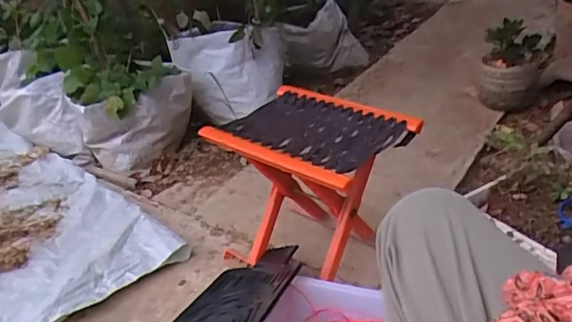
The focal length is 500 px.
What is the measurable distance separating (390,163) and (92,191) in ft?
2.730

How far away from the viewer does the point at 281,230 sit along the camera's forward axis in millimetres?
1166

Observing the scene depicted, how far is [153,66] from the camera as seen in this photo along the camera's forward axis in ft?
5.470

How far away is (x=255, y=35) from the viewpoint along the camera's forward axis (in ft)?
5.229

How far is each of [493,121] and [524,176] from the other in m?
0.426

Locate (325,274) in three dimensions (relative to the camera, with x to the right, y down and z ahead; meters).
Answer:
(0.077, 0.217, 0.958)

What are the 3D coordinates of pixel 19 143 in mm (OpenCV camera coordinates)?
(-993, -65, 1859)

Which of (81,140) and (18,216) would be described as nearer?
(18,216)

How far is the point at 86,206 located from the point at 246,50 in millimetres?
677

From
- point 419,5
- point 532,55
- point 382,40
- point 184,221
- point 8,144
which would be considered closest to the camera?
point 184,221

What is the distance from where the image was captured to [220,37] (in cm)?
160.8

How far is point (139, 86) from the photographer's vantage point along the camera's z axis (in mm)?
1503

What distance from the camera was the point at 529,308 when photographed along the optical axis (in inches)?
10.98

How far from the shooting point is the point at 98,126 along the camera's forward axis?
1467 mm

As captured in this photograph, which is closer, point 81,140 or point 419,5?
point 81,140

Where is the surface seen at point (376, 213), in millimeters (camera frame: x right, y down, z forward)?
(215, 125, 1193)

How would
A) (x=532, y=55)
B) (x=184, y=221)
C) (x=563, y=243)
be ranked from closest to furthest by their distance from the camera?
(x=563, y=243)
(x=184, y=221)
(x=532, y=55)

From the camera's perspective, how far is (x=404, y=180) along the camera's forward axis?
1306 millimetres

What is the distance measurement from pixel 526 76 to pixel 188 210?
3.407 ft

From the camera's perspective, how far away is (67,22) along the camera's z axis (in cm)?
146.2

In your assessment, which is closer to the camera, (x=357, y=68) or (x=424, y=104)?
(x=424, y=104)

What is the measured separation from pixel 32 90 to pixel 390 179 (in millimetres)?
1200

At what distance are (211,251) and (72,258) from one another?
0.325m
